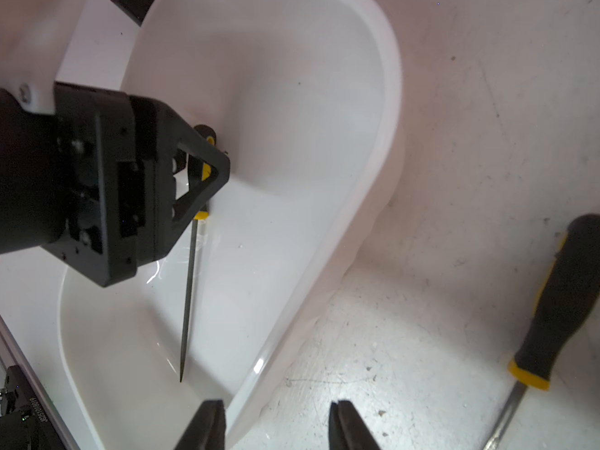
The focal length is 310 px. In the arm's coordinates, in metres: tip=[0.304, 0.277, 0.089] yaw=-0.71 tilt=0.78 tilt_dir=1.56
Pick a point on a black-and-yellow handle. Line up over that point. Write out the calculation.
Black-and-yellow handle: pixel (595, 237)
Spot straight below the gripper: (366, 363)
Error right in the picture ≈ 0.086 m
Error up in the picture ≈ 0.054 m
Picture right, in the arm's axes = (cos(yaw), sin(yaw)) = (cos(-0.71), sin(-0.71)) = (0.758, -0.652)
Picture up, in the arm's axes = (-sin(yaw), cos(yaw)) = (0.652, 0.758)
Move = error right × picture right + error up × picture up = 0.086 × (0.758, -0.652) + 0.054 × (0.652, 0.758) = (0.100, -0.015) m
New position = tip + move = (0.304, 0.277) + (0.100, -0.015) = (0.404, 0.262) m
Length of the move = √(0.100² + (-0.015)²) = 0.101 m
Lined up before the move (within 0.02 m)? 0.101 ≥ 0.02, so no
